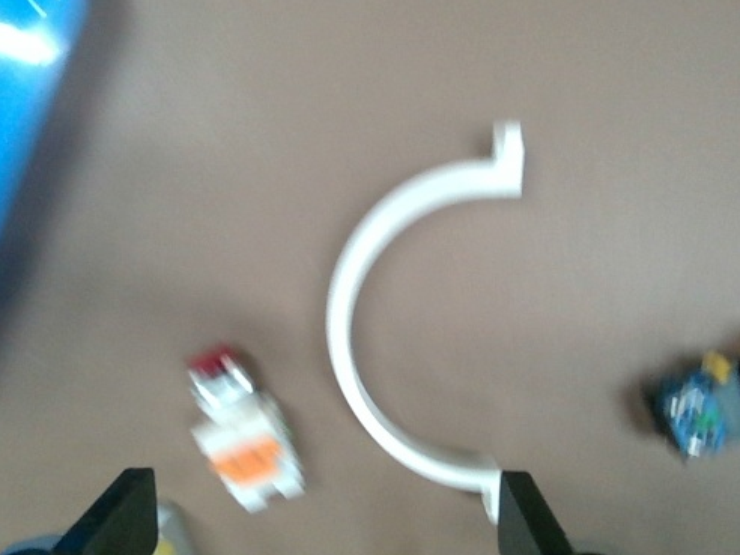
Measure how far the white curved clamp is from the gripper's fingertips.
a. 9.2 cm b. 16.9 cm c. 2.7 cm d. 5.0 cm
b.
